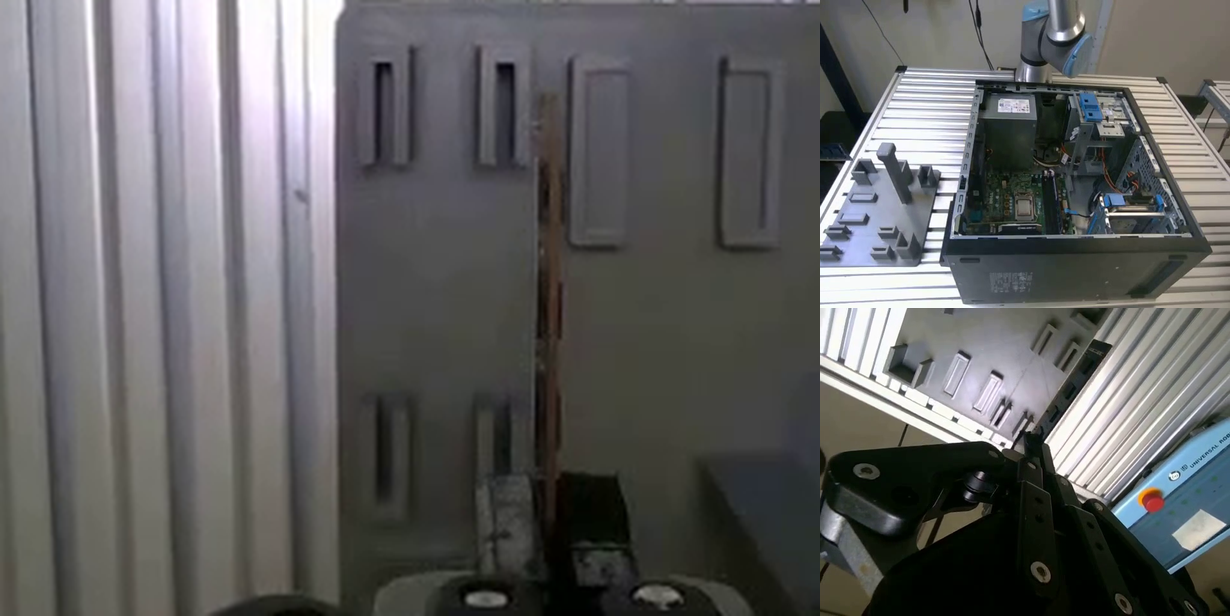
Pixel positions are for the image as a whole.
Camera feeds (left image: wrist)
The grey plastic tray located at (687, 332) is at a depth of 37.3 centimeters.
The estimated depth of the spot at pixel (292, 451) from the camera is 39.5 centimeters.
The camera's distance to the spot at pixel (453, 382) comes out to 37.9 centimeters.
